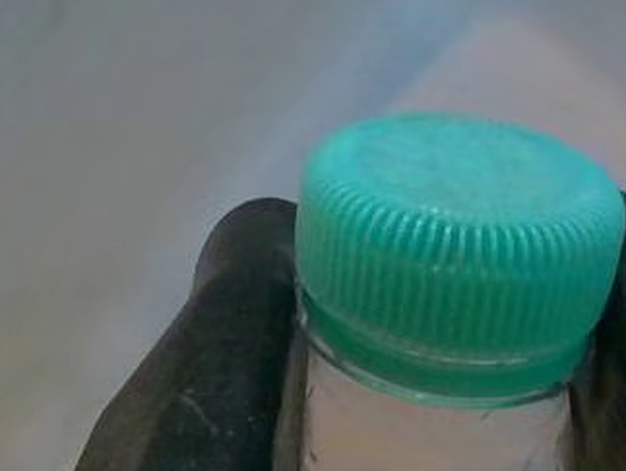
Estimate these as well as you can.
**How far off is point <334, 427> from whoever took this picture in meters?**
approx. 0.076 m

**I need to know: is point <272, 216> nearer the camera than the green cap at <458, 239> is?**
no

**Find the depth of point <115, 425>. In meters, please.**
approx. 0.063 m

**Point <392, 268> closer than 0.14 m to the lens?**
yes

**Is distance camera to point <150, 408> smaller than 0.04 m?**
no

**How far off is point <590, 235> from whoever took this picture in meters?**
approx. 0.067 m

